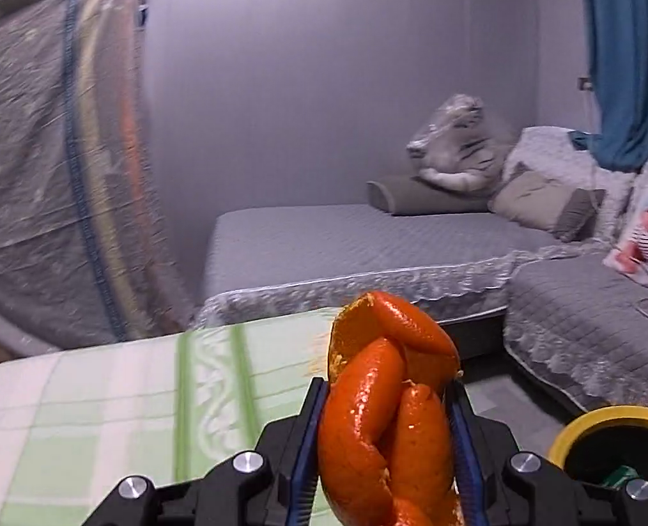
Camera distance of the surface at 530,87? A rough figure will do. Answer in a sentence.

The surface at 530,87 has a depth from the camera of 209 centimeters.

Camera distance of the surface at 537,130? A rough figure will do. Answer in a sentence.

The surface at 537,130 has a depth from the camera of 184 centimeters.

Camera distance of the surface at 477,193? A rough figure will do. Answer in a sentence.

The surface at 477,193 has a depth from the camera of 187 centimeters.

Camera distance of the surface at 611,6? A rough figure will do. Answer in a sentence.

The surface at 611,6 has a depth from the camera of 128 centimeters.

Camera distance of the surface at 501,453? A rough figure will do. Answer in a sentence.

The surface at 501,453 has a depth from the camera of 7 centimeters.

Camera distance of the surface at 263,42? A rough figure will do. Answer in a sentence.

The surface at 263,42 has a depth from the camera of 167 centimeters.

